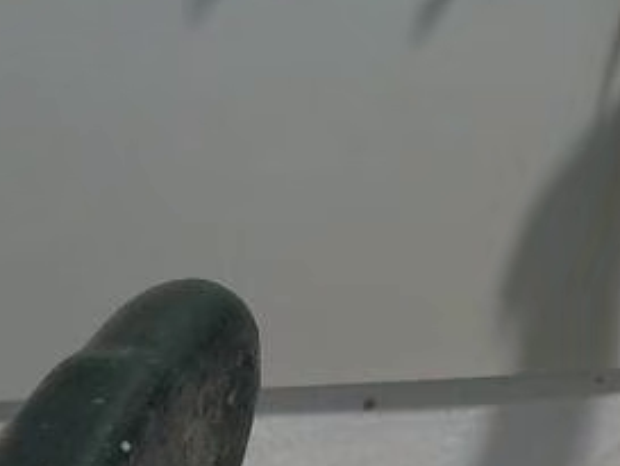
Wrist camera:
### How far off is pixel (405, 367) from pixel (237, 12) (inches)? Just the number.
4.7

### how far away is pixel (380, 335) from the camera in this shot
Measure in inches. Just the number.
11.4

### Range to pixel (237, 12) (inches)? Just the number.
10.1

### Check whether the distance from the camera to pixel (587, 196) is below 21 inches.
yes

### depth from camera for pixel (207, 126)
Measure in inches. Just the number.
10.4

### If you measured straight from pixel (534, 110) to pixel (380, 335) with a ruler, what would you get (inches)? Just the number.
3.4

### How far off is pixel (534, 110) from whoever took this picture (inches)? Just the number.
10.9

